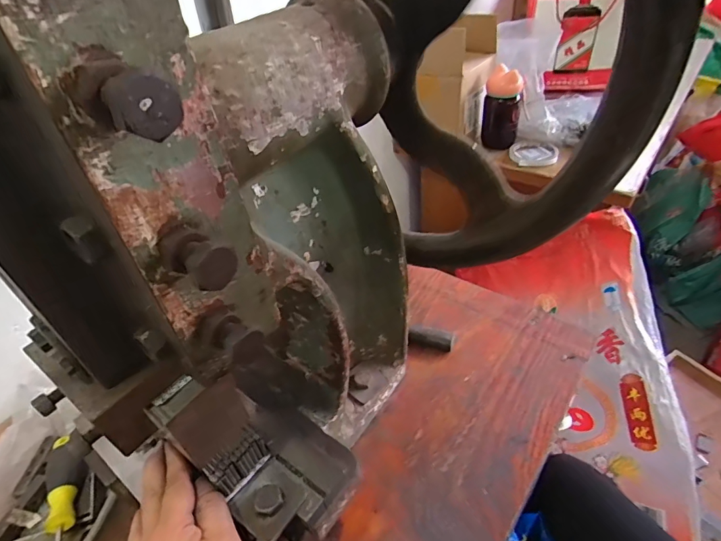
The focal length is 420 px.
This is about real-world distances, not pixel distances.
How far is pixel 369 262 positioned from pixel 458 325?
0.180m

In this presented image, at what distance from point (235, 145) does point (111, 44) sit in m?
0.099

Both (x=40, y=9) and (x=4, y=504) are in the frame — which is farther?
(x=4, y=504)

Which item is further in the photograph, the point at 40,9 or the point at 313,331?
the point at 313,331

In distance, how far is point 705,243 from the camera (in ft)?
4.441

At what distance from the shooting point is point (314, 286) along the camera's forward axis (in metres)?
0.275

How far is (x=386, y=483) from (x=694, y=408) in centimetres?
92.2

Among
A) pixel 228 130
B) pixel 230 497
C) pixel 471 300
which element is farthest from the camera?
pixel 471 300

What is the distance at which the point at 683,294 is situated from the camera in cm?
143.7

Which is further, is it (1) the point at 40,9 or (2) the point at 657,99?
(2) the point at 657,99

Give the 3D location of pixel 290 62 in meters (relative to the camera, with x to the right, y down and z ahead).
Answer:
(-0.040, -0.118, 0.239)

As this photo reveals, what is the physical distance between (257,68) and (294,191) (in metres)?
0.103

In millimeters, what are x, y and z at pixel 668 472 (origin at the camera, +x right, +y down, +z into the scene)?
(541, 354, 737)

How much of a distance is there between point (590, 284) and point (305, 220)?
0.618 metres

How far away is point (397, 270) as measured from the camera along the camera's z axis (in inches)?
15.76

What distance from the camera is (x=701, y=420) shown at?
36.62 inches

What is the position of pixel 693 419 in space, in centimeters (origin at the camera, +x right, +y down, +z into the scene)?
(74.1, 33.2, 93.4)

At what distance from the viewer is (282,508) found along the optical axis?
0.936 ft

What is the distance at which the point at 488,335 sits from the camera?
506 millimetres

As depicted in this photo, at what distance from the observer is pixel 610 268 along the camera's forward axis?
0.740 metres

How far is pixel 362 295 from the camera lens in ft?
1.493

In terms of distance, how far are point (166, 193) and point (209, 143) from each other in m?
0.024

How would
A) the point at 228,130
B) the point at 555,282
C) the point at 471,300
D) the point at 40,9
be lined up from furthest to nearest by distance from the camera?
the point at 555,282, the point at 471,300, the point at 228,130, the point at 40,9
